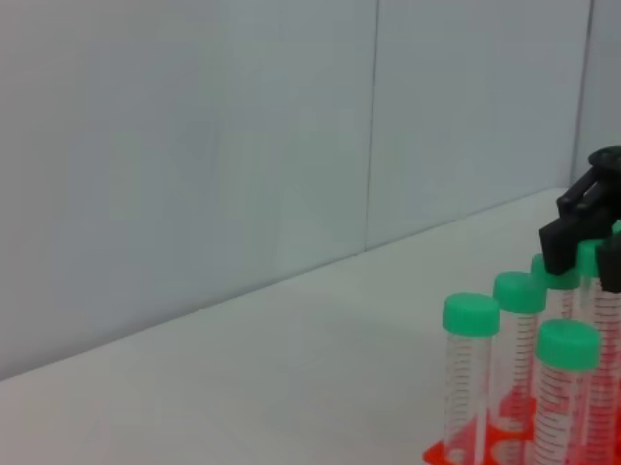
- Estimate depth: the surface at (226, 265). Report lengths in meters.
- The surface at (226, 265) sits about 0.637 m away.
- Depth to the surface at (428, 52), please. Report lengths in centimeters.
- 75.7 cm, roughly.
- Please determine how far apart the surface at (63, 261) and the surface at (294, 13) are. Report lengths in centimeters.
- I get 24.9 cm.
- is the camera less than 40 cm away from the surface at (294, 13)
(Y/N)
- N
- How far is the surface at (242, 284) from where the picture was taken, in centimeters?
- Depth: 65.4 cm.
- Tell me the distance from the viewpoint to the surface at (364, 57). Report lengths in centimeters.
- Around 69.5 cm.
